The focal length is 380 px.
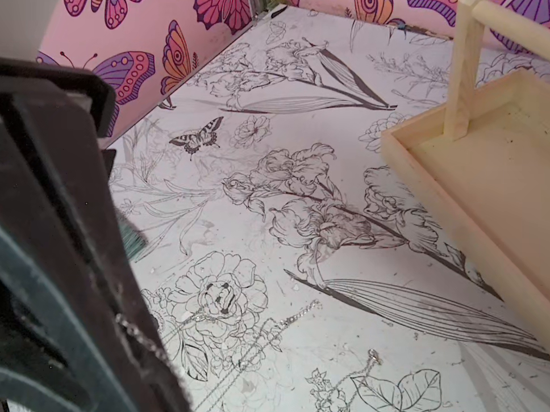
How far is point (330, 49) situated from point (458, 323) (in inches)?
16.74

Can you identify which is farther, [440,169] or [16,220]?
[440,169]

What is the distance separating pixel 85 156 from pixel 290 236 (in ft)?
1.209

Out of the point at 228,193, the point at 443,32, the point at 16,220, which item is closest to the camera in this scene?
the point at 16,220

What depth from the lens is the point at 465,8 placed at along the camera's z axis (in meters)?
0.376

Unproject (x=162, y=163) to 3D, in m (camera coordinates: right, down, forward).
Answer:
(-0.172, -0.060, 0.565)

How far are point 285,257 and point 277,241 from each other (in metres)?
0.023

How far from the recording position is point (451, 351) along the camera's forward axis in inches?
13.82

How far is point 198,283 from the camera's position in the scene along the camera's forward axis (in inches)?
16.89

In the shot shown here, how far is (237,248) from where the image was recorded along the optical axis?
0.449 meters

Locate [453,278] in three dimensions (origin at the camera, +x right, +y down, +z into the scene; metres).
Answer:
(0.153, 0.062, 0.389)

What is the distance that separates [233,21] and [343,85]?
34.2 cm

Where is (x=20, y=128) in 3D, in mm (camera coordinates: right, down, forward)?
(-57, -17, 77)

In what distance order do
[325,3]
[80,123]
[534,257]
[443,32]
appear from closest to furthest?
[80,123]
[534,257]
[443,32]
[325,3]

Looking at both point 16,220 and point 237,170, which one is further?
point 237,170

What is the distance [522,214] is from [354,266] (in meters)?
0.150

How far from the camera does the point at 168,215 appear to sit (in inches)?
19.63

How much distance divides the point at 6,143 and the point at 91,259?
0.028 meters

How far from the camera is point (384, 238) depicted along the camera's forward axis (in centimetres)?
42.5

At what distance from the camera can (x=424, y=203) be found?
16.98 inches

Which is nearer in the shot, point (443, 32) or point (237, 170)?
point (237, 170)

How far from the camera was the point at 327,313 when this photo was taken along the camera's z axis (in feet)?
1.263

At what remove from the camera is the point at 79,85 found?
11.8 cm
